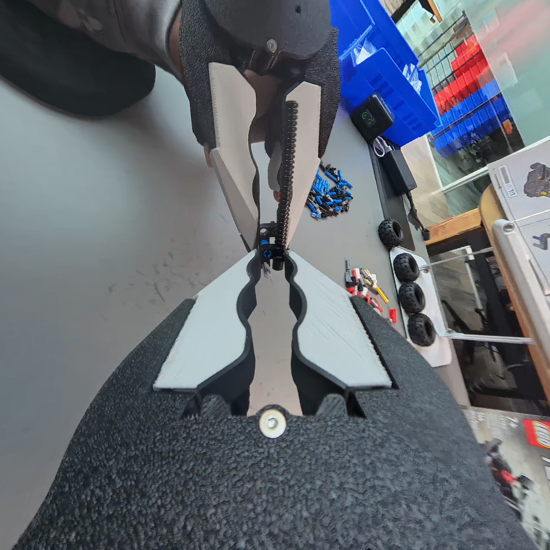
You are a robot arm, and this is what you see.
1. Taking depth into account, what's the distance between the blue pin located at (269, 253) and the black ribbed hose located at (287, 166)? Round it.
As the crow flies, the blue pin located at (269, 253) to the black ribbed hose located at (287, 166) is 5 cm.
2. Tell me how far into the scene the blue pin located at (269, 253) sits, measured from the camera. Round it.
From the lens, the blue pin located at (269, 253) is about 14 cm away.
3. Along the viewing direction, how far away is the black ribbed hose located at (287, 166)? Round it.
The depth of the black ribbed hose located at (287, 166) is 13 cm.
4. What is the distance between the point at (457, 85) and the instruction booklet located at (524, 184), measured point to point? Round it.
The instruction booklet located at (524, 184) lies at a distance from the point at (457, 85) of about 520 cm.
